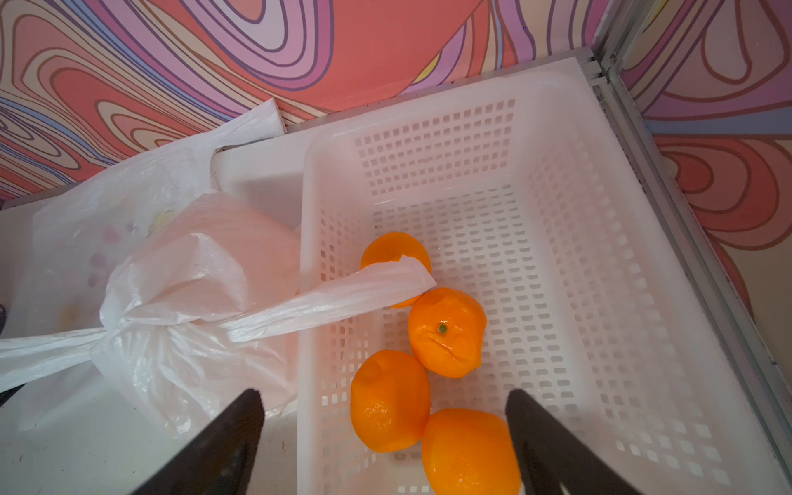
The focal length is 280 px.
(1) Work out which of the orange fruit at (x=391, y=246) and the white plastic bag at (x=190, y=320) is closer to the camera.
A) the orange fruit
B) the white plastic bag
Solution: B
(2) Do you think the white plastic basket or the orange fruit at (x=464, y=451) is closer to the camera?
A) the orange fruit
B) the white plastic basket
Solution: A
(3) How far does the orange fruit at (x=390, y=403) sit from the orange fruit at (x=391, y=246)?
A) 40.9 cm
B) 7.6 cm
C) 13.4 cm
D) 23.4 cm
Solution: C
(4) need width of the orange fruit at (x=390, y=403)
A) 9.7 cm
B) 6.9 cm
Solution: B
